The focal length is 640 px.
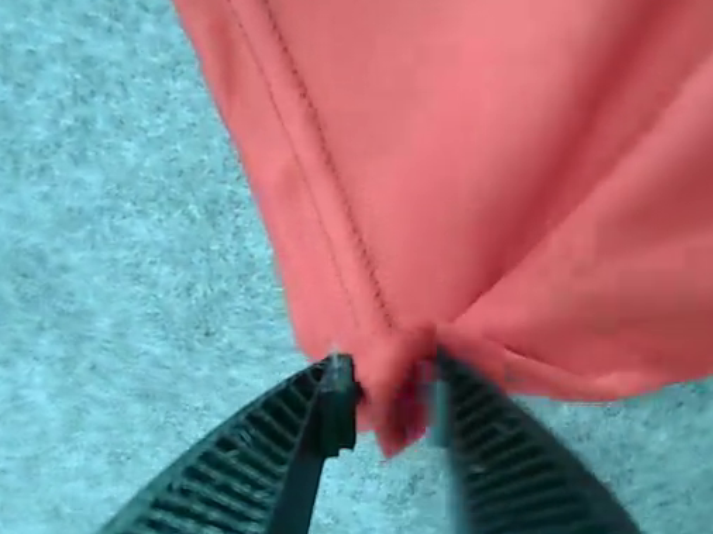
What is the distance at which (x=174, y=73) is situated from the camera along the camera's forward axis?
147mm

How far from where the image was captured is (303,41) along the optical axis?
0.453ft

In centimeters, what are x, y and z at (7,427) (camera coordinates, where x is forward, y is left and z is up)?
(18.2, 9.7, -4.5)

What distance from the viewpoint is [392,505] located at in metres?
0.165

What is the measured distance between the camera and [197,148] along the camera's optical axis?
15.0 centimetres

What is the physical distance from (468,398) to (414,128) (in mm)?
59

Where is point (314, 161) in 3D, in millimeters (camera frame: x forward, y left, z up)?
(141, 9, 23)

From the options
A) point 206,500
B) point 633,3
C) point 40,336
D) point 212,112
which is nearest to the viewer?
point 206,500

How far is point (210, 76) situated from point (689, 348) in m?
0.116

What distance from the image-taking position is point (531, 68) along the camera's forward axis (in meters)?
0.129

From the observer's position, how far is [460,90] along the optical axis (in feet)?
0.440

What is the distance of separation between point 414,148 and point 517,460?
0.232 feet

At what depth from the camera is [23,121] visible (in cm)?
15.7

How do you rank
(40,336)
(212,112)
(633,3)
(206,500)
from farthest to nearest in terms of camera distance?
(40,336), (212,112), (633,3), (206,500)

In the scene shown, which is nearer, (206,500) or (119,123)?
(206,500)

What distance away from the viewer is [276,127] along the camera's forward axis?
0.140 m

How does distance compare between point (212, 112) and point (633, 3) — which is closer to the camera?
point (633, 3)

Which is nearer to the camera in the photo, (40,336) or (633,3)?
(633,3)

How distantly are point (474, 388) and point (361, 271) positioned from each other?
3.9 centimetres

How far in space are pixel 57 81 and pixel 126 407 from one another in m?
0.084

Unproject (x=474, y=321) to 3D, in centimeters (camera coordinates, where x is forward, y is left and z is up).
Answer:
(13.7, -2.5, -1.2)

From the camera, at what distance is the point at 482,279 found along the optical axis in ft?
0.457

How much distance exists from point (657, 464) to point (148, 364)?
0.416ft
